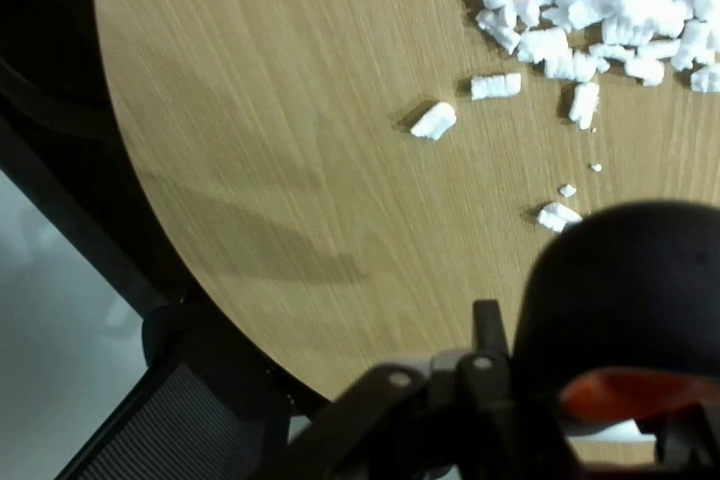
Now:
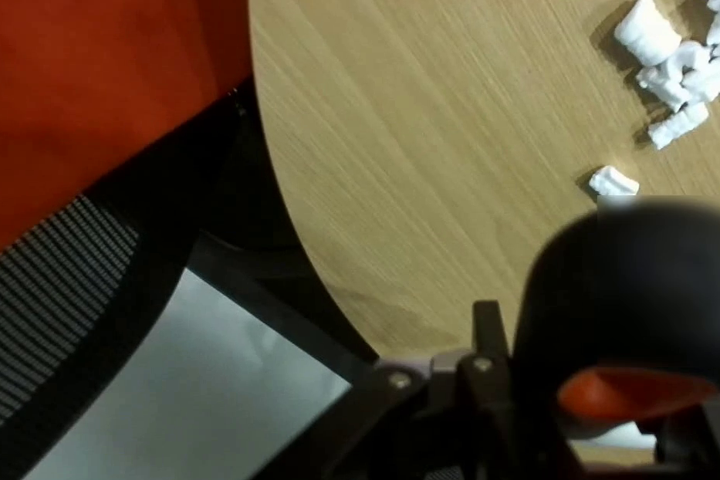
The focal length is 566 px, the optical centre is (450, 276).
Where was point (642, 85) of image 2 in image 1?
[481, 26]
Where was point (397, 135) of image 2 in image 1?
out of view
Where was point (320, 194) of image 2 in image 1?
[144, 27]
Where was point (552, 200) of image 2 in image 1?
[379, 111]
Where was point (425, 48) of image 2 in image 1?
out of view
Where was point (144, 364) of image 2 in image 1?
out of view
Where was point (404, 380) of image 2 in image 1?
on the gripper
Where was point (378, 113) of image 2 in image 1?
out of view
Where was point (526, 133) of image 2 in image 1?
[369, 35]
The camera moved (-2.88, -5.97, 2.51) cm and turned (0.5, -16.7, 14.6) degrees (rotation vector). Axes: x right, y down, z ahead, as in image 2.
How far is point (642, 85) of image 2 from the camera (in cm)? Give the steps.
Same point in image 1: (481, 26)
Lens distortion: small
With the camera's turn undone = (481, 26) rotated by (-0.5, 16.7, -14.6) degrees = (583, 0)
Parallax in y = 0 − 85 = -85 px
Pixels from centre = 0 − 276 = -276 px
Depth = (focal length × move down − pixels from centre × move ahead) / parallax = (566 × (-5.97) − (-276) × 2.51) / (-85) = (-3379.02 − (-692.76)) / (-85) = -2686.26 / (-85) = 31.6 cm
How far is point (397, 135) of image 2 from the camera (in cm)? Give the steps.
Same point in image 1: out of view, so can't triangulate
Depth by eye ≈ 34.7 cm
